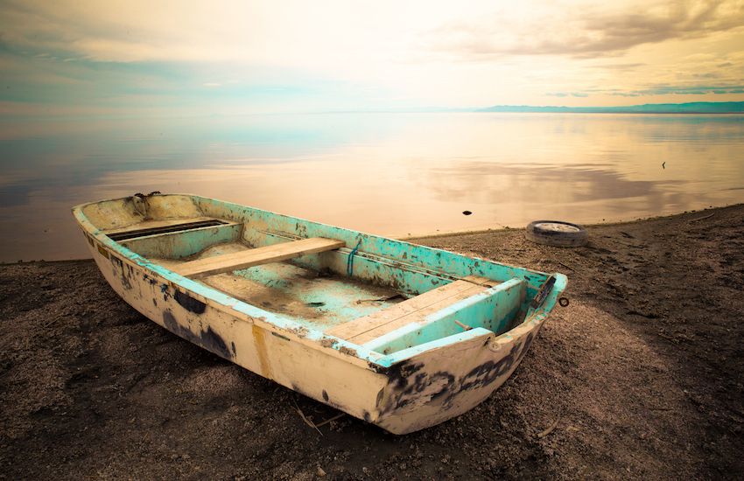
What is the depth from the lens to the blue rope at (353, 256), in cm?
443.4
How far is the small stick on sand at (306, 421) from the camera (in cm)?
280.9
